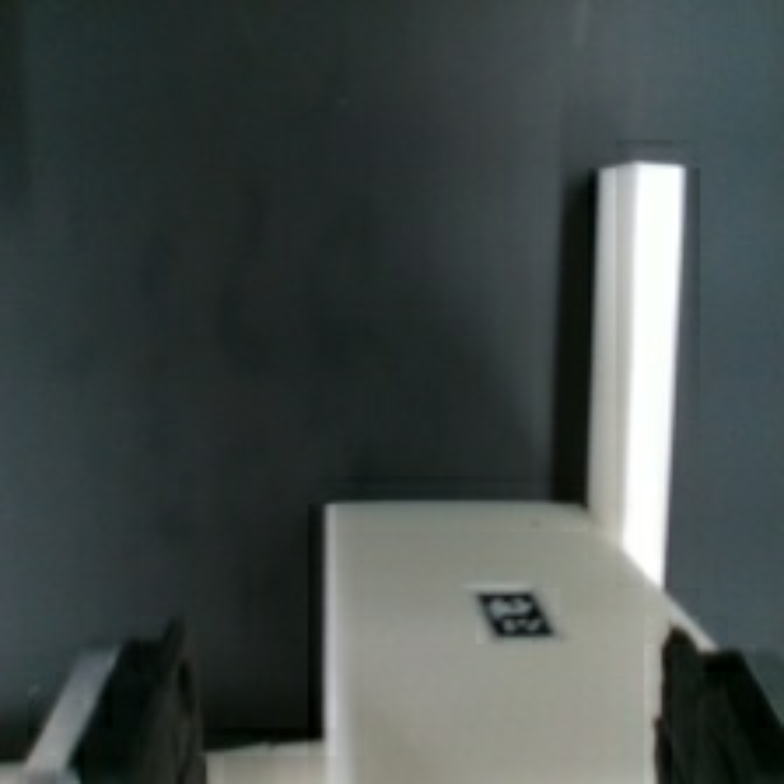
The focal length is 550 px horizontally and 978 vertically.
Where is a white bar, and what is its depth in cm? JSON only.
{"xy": [642, 204], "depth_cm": 22.5}
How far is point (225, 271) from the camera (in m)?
0.231
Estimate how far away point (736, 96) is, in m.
0.260
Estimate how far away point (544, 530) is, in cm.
24.0
